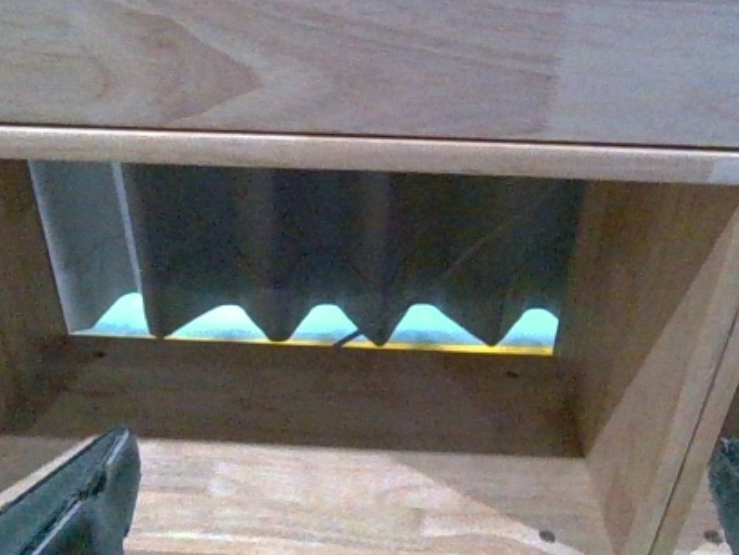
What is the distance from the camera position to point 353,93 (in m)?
0.38

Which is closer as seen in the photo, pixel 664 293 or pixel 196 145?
pixel 196 145

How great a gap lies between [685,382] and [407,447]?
28.7 centimetres

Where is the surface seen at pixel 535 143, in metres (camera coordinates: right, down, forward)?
(0.088, -0.070, 0.385)

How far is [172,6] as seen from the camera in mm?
361

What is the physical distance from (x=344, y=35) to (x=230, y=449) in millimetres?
435

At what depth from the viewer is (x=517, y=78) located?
1.225 feet

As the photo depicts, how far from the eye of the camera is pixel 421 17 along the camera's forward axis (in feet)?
1.18

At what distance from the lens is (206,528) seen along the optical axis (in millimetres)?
586

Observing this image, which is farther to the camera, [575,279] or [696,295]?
[575,279]

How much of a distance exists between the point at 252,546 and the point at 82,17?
0.41 meters

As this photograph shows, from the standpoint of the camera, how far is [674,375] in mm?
475

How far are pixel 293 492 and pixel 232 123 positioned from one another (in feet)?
1.18

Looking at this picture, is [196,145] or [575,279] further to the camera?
[575,279]

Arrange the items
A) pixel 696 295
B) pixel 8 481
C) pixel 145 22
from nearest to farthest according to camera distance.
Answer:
pixel 145 22
pixel 696 295
pixel 8 481

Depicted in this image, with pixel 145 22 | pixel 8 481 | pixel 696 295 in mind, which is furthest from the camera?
pixel 8 481

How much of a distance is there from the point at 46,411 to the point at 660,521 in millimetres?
577

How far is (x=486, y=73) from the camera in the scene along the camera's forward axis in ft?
1.22

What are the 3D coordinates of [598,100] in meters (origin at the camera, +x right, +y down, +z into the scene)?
(0.118, -0.091, 0.375)

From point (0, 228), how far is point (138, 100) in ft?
1.24

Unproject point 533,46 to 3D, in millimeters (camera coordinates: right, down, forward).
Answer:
(82, -115, 364)

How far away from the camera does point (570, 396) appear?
70.6 centimetres

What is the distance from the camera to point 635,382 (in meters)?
0.54
